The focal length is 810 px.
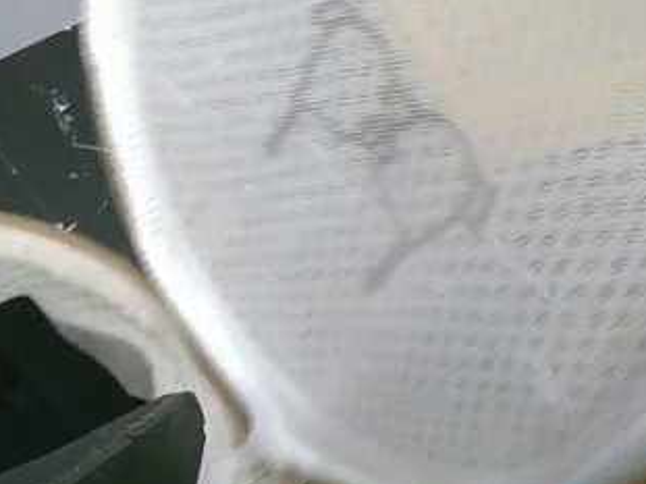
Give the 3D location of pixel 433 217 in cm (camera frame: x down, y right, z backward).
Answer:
(-0.4, 1.9, -13.9)

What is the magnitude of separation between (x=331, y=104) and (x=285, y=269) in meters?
0.035

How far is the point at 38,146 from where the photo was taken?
0.458 metres

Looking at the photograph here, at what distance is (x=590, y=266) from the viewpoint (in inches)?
4.51

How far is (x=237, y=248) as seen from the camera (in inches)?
6.98

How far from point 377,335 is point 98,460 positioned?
0.185 ft

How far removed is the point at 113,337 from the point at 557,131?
0.167 m

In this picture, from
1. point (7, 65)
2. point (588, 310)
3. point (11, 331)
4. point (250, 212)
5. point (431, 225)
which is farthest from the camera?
point (7, 65)

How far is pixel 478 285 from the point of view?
131 mm

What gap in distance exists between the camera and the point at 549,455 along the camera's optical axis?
0.117 metres

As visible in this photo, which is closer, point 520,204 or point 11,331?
point 520,204

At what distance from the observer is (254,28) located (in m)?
0.165

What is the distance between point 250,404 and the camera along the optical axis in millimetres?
166

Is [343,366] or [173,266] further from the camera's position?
[173,266]

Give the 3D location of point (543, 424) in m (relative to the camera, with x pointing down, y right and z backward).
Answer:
(0.028, 0.034, -0.120)

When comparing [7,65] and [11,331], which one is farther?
[7,65]

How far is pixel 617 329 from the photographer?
11.1 centimetres

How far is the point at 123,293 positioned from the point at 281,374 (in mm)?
85

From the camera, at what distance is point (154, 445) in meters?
0.126

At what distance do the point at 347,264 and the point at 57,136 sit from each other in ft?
1.126

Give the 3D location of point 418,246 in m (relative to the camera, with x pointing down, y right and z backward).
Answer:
(0.001, 0.017, -0.142)

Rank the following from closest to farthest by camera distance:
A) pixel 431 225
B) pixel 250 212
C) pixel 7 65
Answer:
pixel 431 225 < pixel 250 212 < pixel 7 65

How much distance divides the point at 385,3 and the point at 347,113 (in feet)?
0.069
